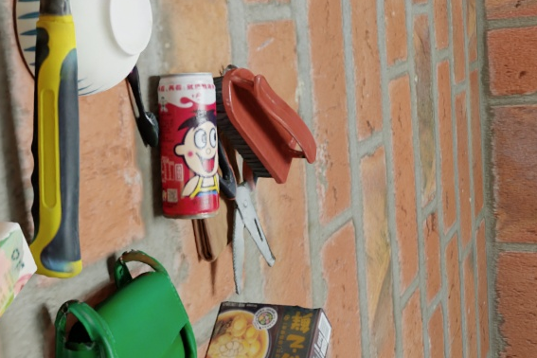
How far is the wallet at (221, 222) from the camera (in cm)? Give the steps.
Edges: (224, 141), (206, 262)
Real span across the view ≈ 12.7 cm
Apparent span = √((224 − 206)² + (262 − 141)²) = 122 px
Focal length ≈ 870 px
Depth = focal length × real span ÷ apparent span = 870 × 12.7 ÷ 122 = 90.6 cm
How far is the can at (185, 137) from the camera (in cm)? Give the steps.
Edges: (185, 73), (192, 219)
Real span across the view ≈ 13.5 cm
Apparent span = √((192 − 185)² + (219 − 73)²) = 146 px
Depth = focal length × real span ÷ apparent span = 870 × 13.5 ÷ 146 = 80.4 cm
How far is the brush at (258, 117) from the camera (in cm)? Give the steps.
Edges: (228, 66), (311, 163)
Real span across the view ≈ 12.6 cm
Apparent span = √((311 − 228)² + (163 − 66)²) = 128 px
Depth = focal length × real span ÷ apparent span = 870 × 12.6 ÷ 128 = 85.6 cm
